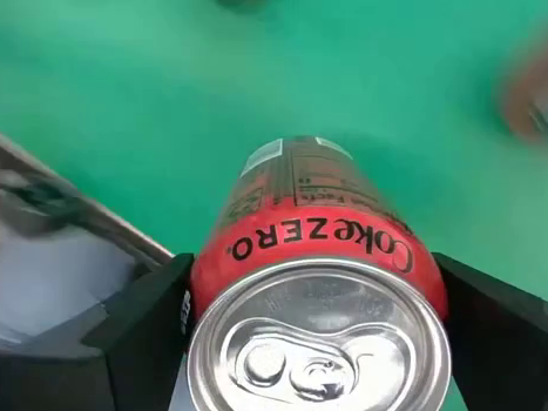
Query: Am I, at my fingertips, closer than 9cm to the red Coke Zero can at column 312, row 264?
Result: Yes.
